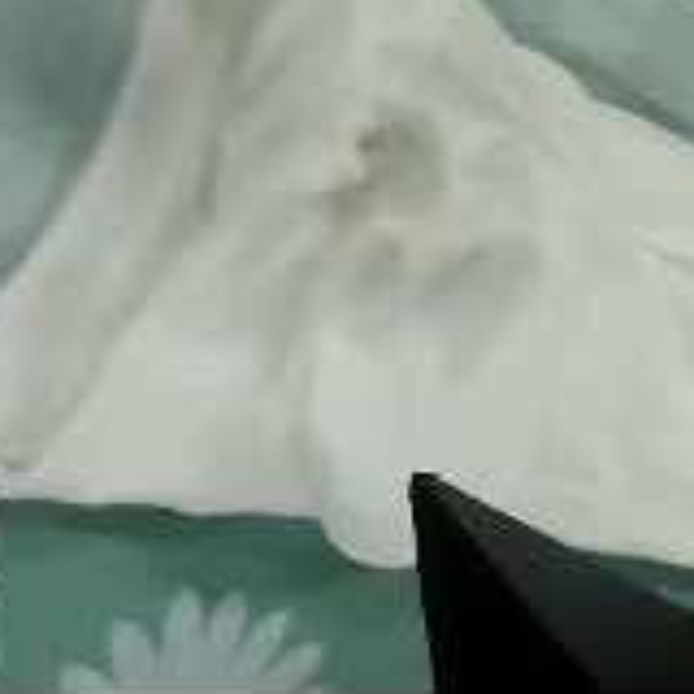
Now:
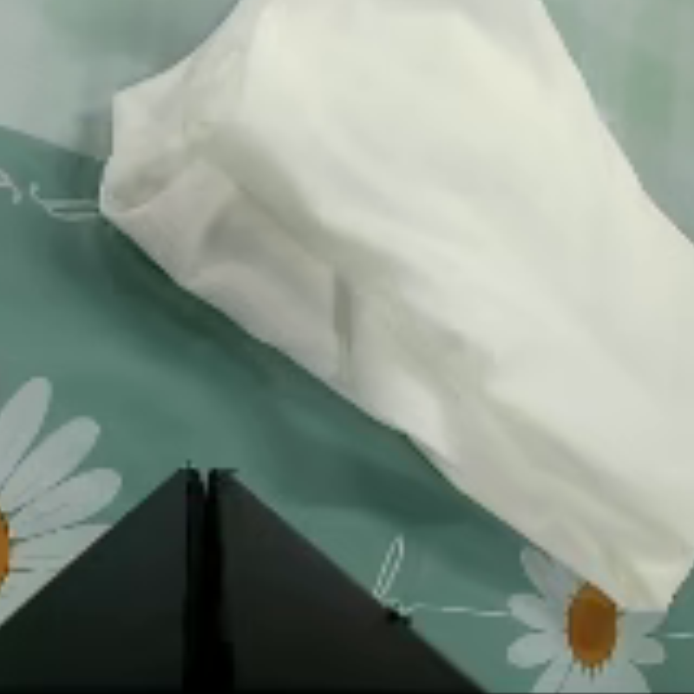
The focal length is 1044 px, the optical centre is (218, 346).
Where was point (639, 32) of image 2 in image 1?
out of view
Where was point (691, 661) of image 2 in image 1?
out of view
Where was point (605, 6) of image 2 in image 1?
out of view
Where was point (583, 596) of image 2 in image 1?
out of view
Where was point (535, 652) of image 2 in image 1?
out of view
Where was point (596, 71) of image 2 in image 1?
out of view
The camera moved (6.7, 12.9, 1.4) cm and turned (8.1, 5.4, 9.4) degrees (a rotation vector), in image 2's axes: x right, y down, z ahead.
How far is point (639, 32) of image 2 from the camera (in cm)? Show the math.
In image 1: out of view, so can't triangulate
Depth: about 53.1 cm
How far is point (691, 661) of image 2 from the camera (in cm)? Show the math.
In image 1: out of view, so can't triangulate
Depth: about 51.9 cm
